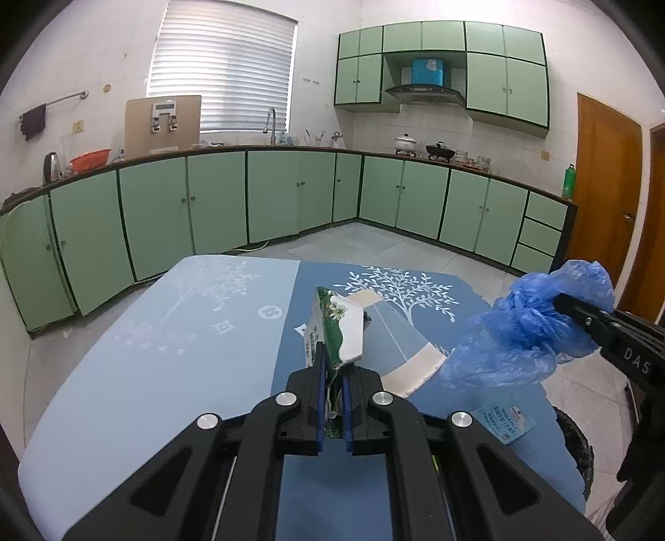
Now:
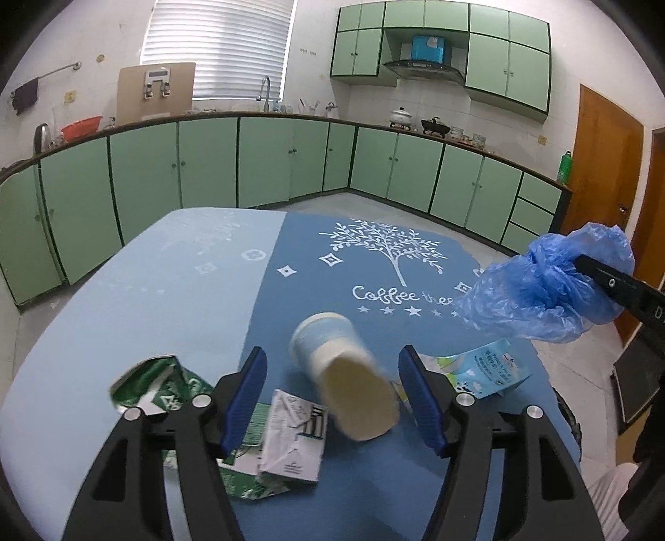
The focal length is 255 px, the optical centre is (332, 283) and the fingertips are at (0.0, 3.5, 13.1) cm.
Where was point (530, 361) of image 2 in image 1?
[536, 406]
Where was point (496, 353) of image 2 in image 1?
[505, 407]
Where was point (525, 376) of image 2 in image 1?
[531, 427]
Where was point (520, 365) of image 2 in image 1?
[526, 416]
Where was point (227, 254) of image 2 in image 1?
[242, 310]
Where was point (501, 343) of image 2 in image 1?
[509, 396]
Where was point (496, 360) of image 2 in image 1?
[504, 414]
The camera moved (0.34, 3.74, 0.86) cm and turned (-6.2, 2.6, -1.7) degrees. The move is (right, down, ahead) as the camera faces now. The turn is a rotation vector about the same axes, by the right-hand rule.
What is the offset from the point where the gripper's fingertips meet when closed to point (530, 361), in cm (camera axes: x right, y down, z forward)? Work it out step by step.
Match in image 1: (536, 406)
Lens distortion: too large to triangulate
Depth: about 21.6 cm
Right of the camera: about 22.5 cm
Down from the camera: about 8.8 cm
From the fingertips = (right, down, depth) - fingertips = (22.5, 8.8, 21.6) - (0.0, 3.5, 13.1) = (22.5, 5.3, 8.5) cm
Between the fingers? no
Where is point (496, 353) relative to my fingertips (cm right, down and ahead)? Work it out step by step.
Match in image 1: (505, 407)
Lens distortion: too large to triangulate
Depth: about 18.3 cm
Right of the camera: about 14.3 cm
Down from the camera: about 6.1 cm
From the fingertips = (right, down, depth) - fingertips = (14.3, 6.1, 18.3) - (0.0, 3.5, 13.1) = (14.3, 2.6, 5.2) cm
Between the fingers? no
